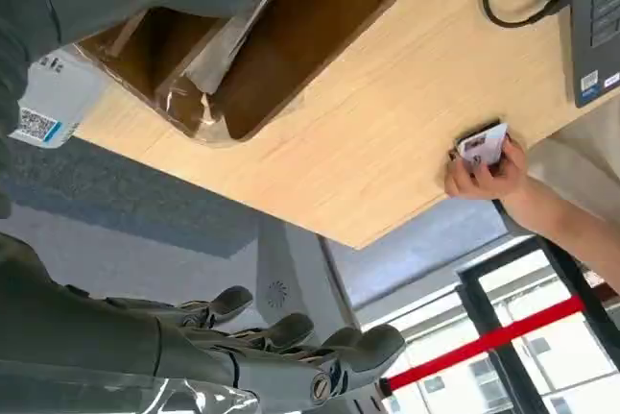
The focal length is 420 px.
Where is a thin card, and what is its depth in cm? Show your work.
Position in the image: (481, 146)
Opposite edges: (464, 158), (504, 141)
Size in the image = √((504 − 464)² + (158 − 141)²) = 43 px
True size ≈ 4.9 cm
Distance from the camera = focal length × true size / size in the image = 420 × 4.9 / 43 = 47.9 cm
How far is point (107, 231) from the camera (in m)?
1.73
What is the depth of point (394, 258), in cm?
304.2
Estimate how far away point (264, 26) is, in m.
0.19
